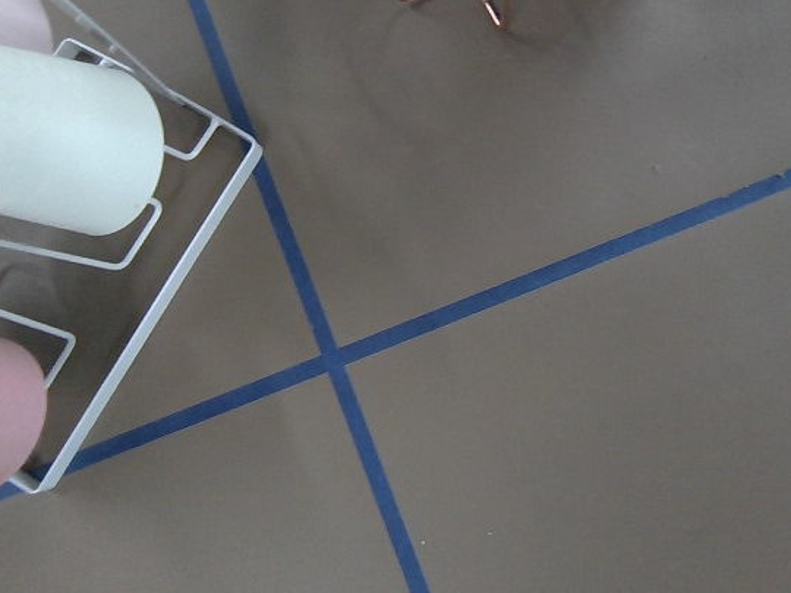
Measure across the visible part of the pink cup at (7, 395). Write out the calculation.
Real span ≈ 6.3 cm
Opposite edges: (7, 341), (7, 480)
Span in the image = 480 − 341 = 139 px
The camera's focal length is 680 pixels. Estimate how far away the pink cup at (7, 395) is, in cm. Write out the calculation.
Depth = focal length × real span ÷ span in the image = 680 × 6.3 ÷ 139 = 30.8 cm
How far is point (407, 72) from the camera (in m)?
0.39
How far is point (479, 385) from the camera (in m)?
0.37
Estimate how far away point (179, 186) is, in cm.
39.1
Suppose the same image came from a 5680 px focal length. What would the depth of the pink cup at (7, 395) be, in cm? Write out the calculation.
Depth = focal length × real span ÷ span in the image = 5680 × 6.3 ÷ 139 = 257.4 cm
